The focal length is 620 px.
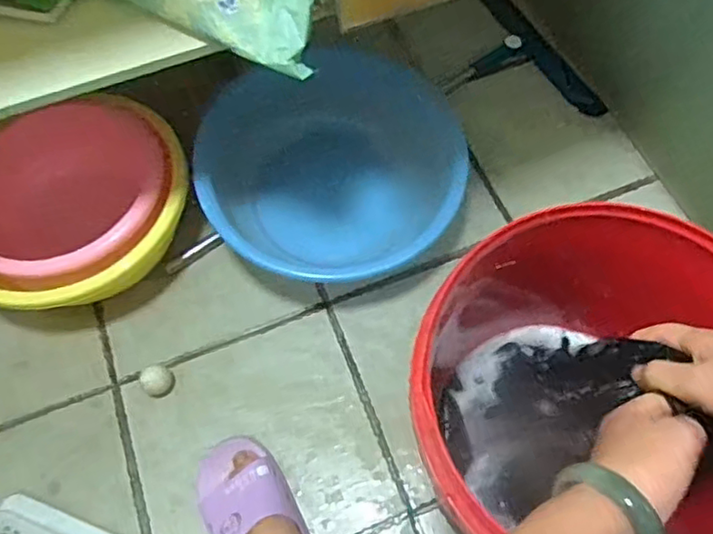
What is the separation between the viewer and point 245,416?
83.3 cm

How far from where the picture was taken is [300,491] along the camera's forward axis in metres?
0.776

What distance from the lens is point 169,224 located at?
89.8 centimetres

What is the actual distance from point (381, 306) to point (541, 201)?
0.996ft

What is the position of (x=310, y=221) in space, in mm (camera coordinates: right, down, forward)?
(-68, -69, 938)

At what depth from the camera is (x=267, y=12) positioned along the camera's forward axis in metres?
0.586

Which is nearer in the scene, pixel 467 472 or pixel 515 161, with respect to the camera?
pixel 467 472

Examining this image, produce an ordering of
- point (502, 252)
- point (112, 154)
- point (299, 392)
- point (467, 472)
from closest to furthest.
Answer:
point (467, 472) < point (502, 252) < point (299, 392) < point (112, 154)

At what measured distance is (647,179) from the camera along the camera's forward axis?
95.7 centimetres

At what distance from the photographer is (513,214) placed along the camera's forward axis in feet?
3.096

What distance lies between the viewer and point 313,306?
89.3cm

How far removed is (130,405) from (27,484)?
0.487 feet

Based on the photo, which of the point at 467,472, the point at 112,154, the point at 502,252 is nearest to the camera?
the point at 467,472

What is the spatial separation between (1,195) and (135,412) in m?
0.336

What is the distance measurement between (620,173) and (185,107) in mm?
675

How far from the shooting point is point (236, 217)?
90.2cm

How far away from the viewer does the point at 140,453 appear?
0.821 metres

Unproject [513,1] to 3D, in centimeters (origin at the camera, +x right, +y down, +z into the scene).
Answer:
(28.6, -48.5, 111.4)

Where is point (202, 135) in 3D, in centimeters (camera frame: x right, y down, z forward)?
(-21.3, -18.4, 87.9)

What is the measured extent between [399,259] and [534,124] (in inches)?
14.69

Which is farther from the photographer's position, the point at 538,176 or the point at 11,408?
the point at 538,176

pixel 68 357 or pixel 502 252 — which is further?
pixel 68 357

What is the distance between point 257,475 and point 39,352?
371 mm
